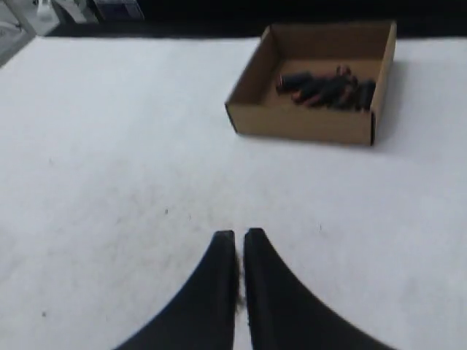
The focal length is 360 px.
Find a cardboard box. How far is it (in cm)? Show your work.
Location: (299, 124)
Endpoints: (243, 71), (386, 84)
Size in the image = sqrt((386 - 243)^2 + (84 - 71)^2) = 144 px
Physical size ≈ 15.4 cm
Depth = focal length * physical size / size in the image = 360 * 15.4 / 144 = 38.5 cm
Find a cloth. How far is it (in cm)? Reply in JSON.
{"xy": [110, 146], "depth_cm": 45.9}
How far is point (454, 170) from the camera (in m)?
0.30
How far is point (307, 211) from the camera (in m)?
0.32
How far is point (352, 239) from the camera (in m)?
0.28
